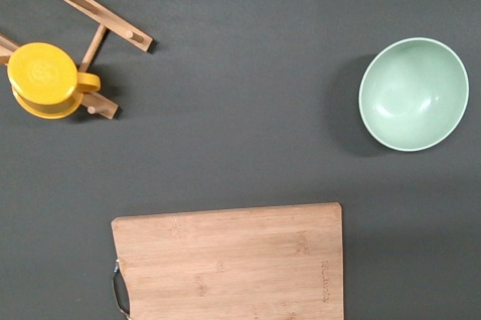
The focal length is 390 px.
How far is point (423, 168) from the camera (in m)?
0.55
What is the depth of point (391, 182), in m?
0.56
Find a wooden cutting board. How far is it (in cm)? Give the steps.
Position in the image: (229, 282)
Opposite edges: (127, 289), (342, 275)
Size in pixels = √((342 - 127)² + (289 - 275)²) = 215 px
Physical size ≈ 32.4 cm
Depth = focal length × physical size / size in pixels = 390 × 32.4 / 215 = 58.8 cm
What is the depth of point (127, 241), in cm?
56.7
